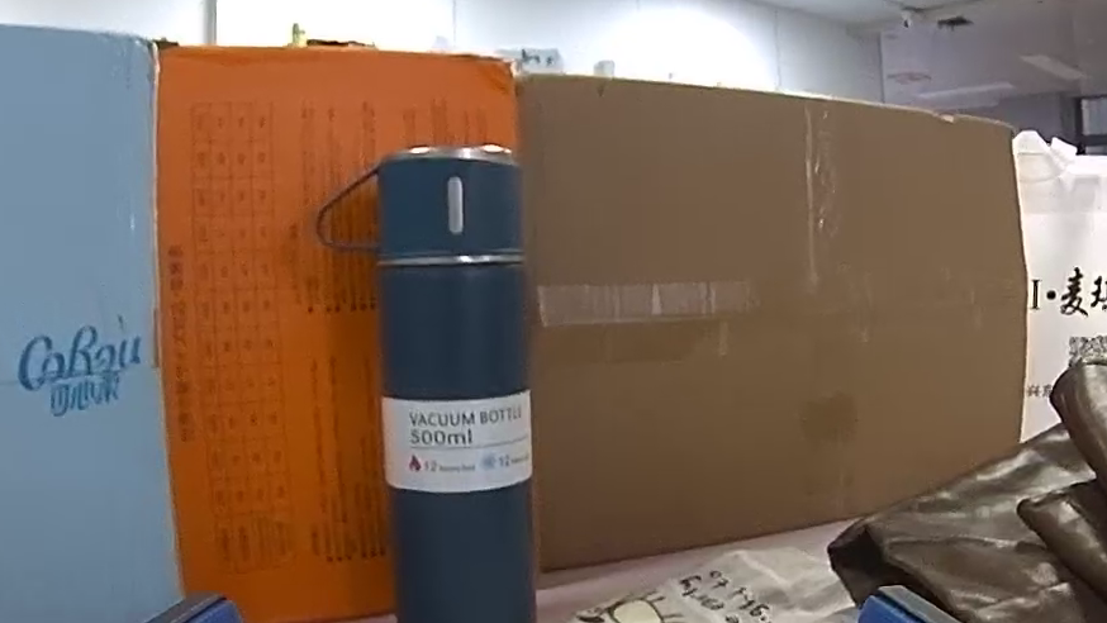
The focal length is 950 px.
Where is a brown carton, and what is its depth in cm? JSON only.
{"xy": [787, 299], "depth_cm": 56.7}
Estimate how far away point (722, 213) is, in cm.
54.4
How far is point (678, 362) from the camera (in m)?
0.538
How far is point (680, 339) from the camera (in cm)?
53.8
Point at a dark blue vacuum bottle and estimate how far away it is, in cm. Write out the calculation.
Location: (449, 253)
Endpoints: (381, 406), (528, 399)
Size in the image = sqrt((528 - 381)^2 + (406 - 399)^2) = 147 px
Real size ≈ 6.3 cm
Depth = focal length * real size / size in the image = 950 * 6.3 / 147 = 40.7 cm
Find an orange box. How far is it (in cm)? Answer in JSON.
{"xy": [272, 350], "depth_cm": 43.5}
